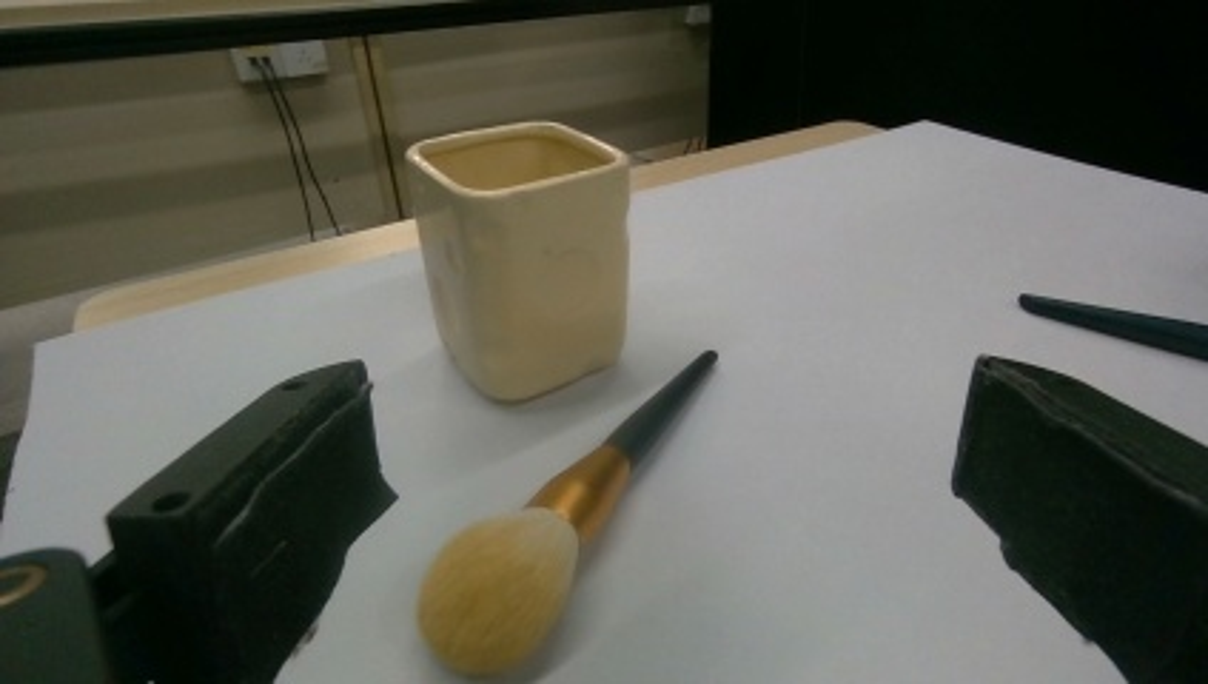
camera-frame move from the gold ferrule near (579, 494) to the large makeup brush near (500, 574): 23 mm to the left, 15 mm down and 38 mm back
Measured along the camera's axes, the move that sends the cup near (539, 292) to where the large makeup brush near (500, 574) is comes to 4 mm to the left, 92 mm down and 78 mm back.
